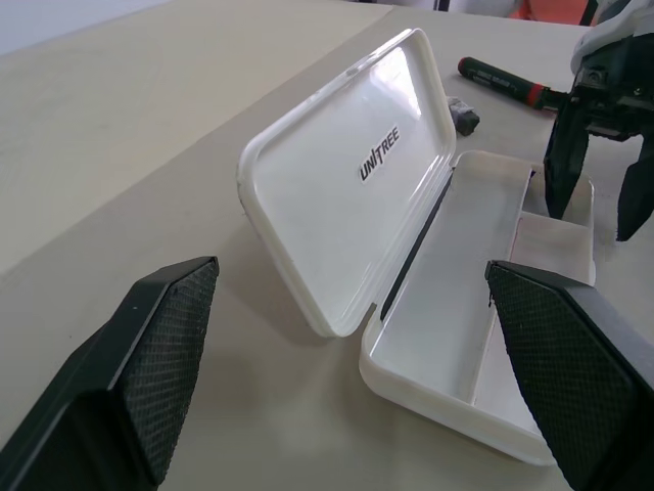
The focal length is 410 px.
> Which has the lower depth value, point (18, 244) or point (407, 390)?
point (407, 390)
> What distance is point (371, 240) from the camera at in centimetres? Number only.
18.8
> Check which of point (31, 280) and point (517, 191) is farther from the camera.
point (517, 191)
> Looking at this photo, is point (556, 286) farther from the camera than point (400, 430)? Reply YES or NO.
NO.
